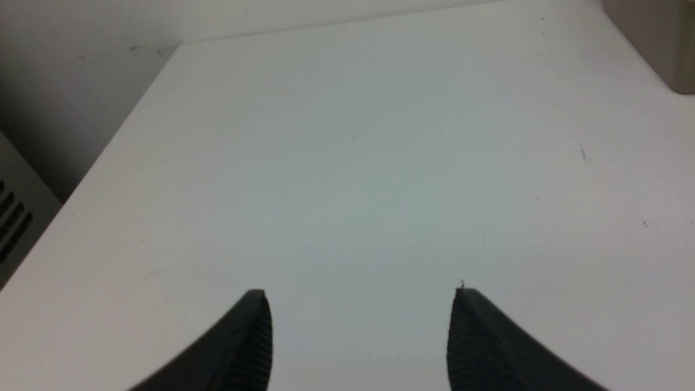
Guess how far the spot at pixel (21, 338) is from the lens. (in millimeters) 312 mm
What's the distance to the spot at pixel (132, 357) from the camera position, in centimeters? 28.7 cm
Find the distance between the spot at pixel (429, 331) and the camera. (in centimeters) 26.9 cm
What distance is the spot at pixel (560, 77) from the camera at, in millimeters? 432 mm
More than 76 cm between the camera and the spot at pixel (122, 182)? no
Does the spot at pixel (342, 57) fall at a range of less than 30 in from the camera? yes
